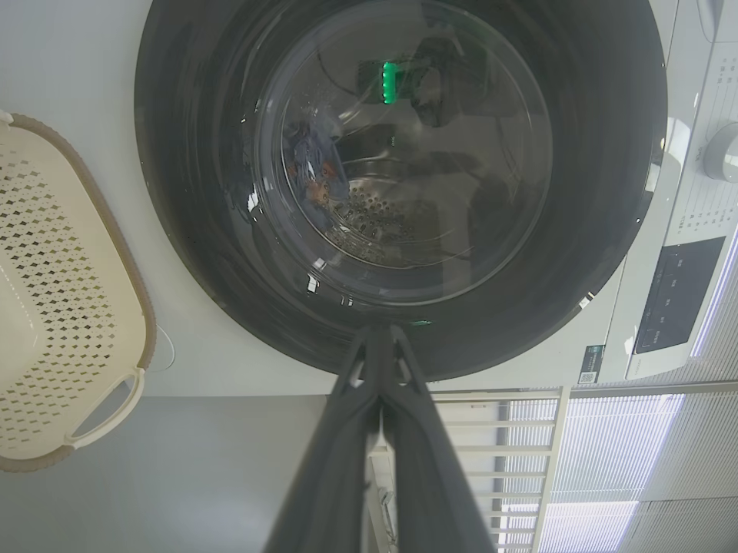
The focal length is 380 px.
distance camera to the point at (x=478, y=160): 38.5 cm.
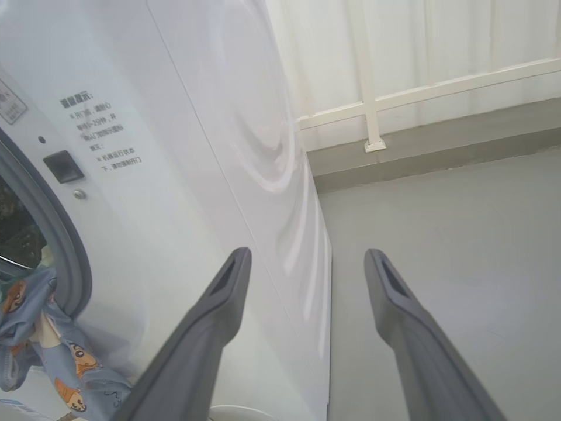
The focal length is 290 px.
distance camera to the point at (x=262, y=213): 30.9 cm.
